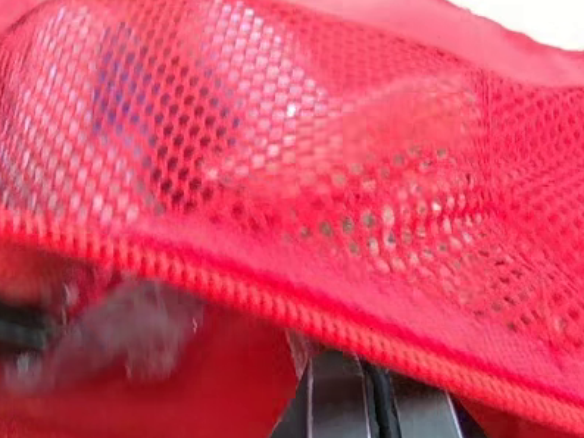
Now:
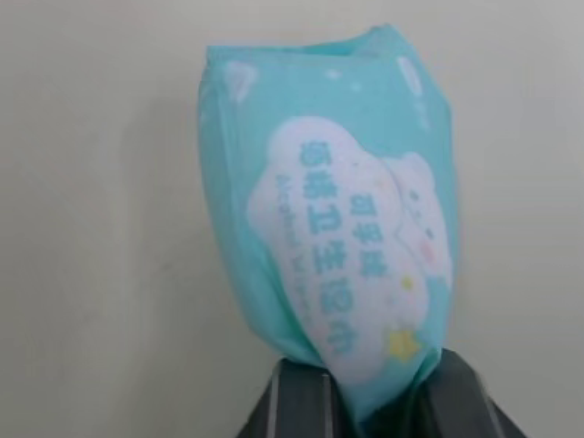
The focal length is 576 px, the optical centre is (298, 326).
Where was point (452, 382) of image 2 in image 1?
on the gripper
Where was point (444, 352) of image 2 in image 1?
moved
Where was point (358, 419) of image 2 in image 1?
moved
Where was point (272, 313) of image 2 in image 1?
moved
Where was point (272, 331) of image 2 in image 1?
moved
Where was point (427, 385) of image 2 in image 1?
on the gripper
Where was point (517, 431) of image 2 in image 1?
on the gripper
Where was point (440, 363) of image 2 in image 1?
on the gripper
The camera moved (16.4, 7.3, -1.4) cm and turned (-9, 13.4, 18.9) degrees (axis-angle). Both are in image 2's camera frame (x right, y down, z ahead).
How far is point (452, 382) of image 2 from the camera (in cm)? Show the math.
Match in image 1: it moves with the camera, so can't triangulate
Estimated depth ~ 7.3 cm
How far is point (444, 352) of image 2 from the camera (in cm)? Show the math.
Match in image 1: it moved, so can't triangulate
Estimated depth ~ 7.9 cm
